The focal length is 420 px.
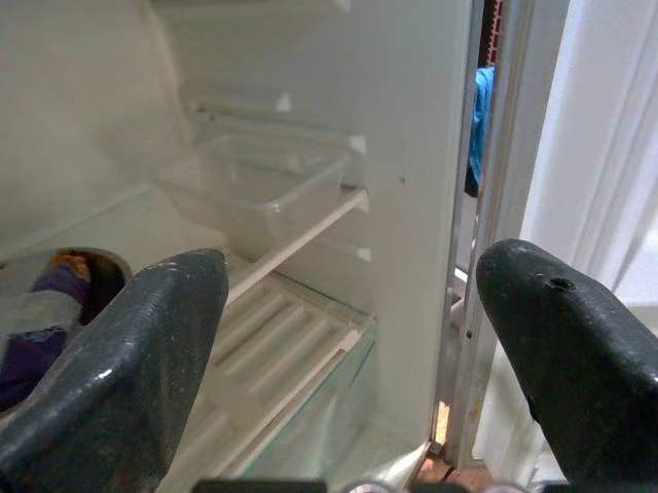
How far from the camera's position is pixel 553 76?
10.31 inches

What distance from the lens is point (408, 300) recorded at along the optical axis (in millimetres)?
460

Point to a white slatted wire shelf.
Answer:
(277, 338)

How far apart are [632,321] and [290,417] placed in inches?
16.74

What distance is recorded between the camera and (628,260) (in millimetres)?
317

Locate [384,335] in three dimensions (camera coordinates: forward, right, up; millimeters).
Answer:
(517, 66, -113)

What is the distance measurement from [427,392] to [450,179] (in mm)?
316

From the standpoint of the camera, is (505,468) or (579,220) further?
(505,468)

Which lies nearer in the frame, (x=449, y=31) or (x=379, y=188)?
(x=449, y=31)

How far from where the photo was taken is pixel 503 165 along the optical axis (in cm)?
31.8

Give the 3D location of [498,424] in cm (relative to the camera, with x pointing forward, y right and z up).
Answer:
(47.8, 19.5, -20.9)

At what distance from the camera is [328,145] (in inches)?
15.48

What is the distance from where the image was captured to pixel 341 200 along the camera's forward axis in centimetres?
40.9

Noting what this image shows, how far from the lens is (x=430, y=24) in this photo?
28.7 cm

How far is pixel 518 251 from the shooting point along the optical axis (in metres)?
0.09

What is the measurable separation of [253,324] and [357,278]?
0.430 ft

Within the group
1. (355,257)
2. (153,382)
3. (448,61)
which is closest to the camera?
(153,382)

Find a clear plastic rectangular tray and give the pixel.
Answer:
(258, 181)

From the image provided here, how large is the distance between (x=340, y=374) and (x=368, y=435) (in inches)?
6.61
